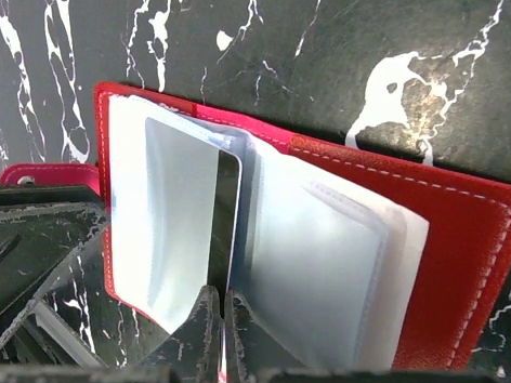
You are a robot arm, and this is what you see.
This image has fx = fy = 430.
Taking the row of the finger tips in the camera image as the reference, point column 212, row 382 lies below it.
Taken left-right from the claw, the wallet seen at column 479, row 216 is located 6 centimetres to the right.
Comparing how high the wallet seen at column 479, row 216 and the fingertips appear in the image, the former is higher.
